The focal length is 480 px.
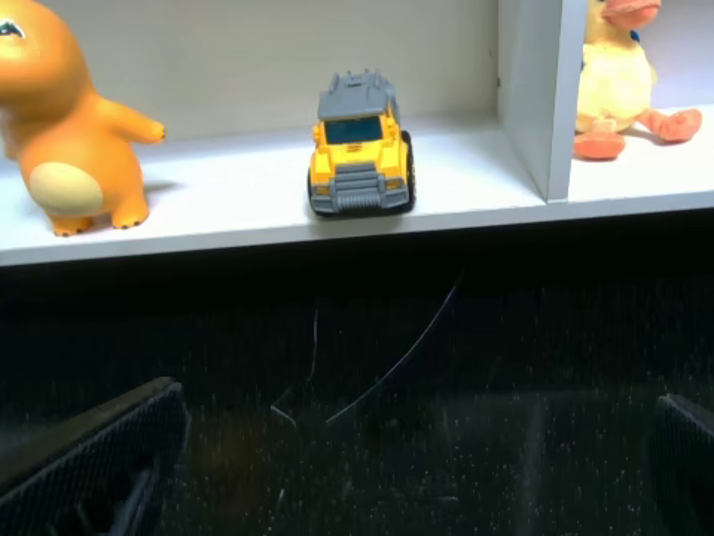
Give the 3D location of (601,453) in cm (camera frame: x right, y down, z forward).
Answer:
(12.8, 9.7, 24.3)

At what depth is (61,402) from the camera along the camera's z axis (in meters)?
0.338

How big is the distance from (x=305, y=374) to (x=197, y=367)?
8.2 centimetres

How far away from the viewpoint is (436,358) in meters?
0.320

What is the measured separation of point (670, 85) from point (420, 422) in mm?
350

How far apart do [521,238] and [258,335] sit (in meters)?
0.244

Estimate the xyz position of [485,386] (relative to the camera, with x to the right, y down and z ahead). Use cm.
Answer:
(8.0, 7.3, 29.4)

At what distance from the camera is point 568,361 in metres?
0.299

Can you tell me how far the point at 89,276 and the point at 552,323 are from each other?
1.395 feet

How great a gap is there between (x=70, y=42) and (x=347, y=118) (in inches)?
6.50

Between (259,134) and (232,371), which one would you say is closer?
(232,371)

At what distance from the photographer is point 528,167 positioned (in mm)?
319

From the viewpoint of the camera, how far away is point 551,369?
0.970 feet

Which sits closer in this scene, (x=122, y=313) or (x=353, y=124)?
(x=353, y=124)

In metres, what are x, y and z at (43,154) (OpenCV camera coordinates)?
(-0.187, -0.068, 0.301)

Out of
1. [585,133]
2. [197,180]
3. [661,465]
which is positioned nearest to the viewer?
[661,465]

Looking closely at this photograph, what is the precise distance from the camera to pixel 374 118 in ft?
0.966

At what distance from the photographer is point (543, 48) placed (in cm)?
26.2

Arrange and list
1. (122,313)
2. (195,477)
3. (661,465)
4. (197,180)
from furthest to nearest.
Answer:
(122,313), (197,180), (195,477), (661,465)

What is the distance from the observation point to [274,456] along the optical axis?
274mm

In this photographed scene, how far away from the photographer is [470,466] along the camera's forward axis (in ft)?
0.816

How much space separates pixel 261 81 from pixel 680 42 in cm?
35.6

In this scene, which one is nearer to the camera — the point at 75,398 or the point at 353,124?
the point at 353,124
